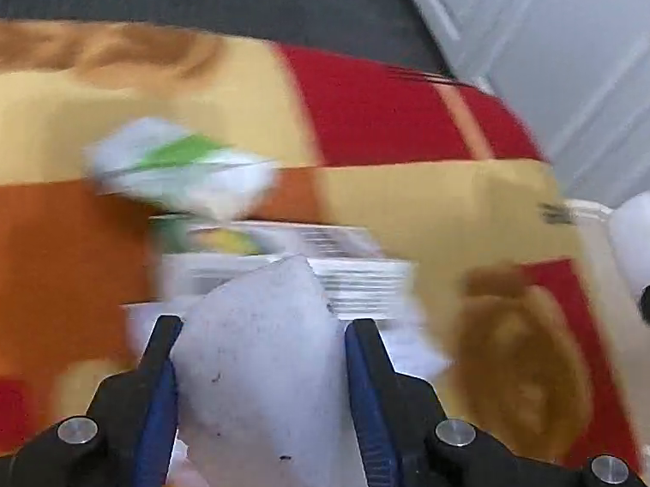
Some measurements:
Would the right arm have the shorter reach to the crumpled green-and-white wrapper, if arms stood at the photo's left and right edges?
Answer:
no
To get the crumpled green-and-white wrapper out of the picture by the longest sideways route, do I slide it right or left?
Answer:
right
